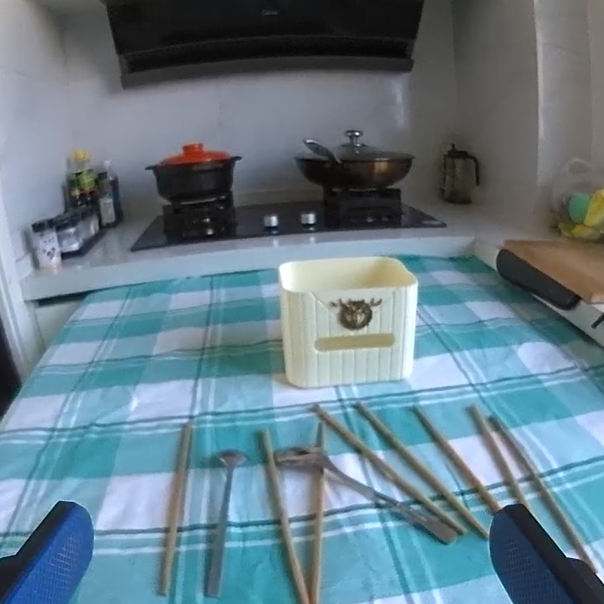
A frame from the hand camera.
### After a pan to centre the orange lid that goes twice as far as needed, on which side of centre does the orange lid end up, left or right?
right

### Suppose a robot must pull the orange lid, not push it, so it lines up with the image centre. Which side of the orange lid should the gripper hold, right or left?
right

